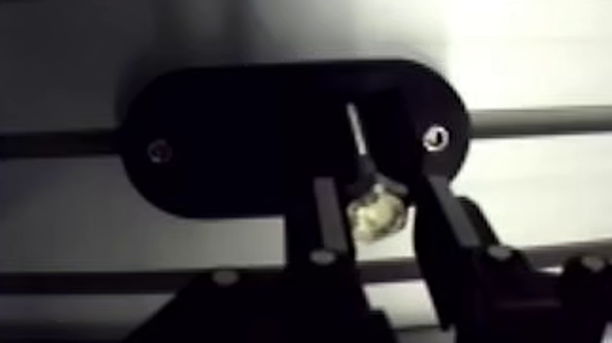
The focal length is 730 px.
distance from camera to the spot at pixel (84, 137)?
Estimated at 222 millimetres.
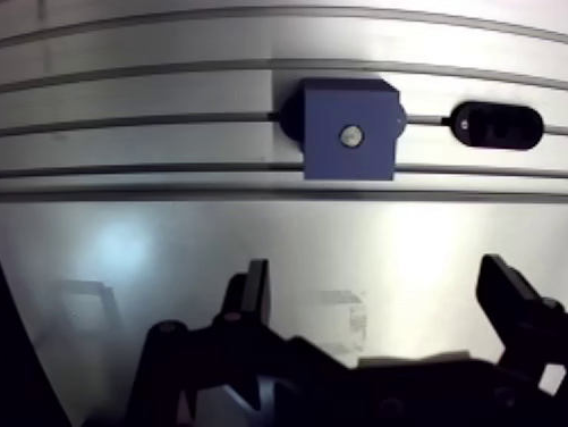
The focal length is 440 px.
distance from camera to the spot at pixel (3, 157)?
Estimated at 424 millimetres.
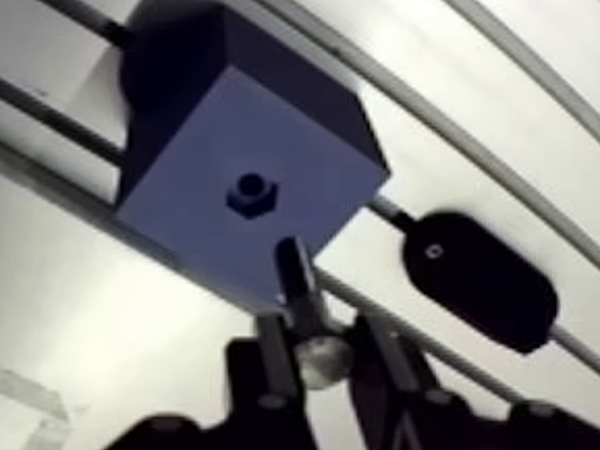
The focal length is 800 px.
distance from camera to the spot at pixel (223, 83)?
Estimated at 267 millimetres.
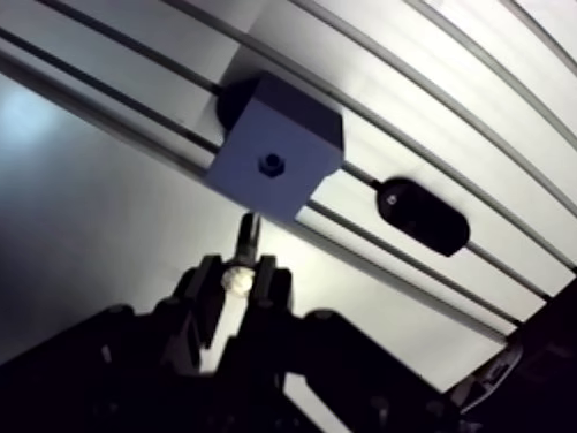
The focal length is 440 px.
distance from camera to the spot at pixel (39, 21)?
Estimated at 326 millimetres.
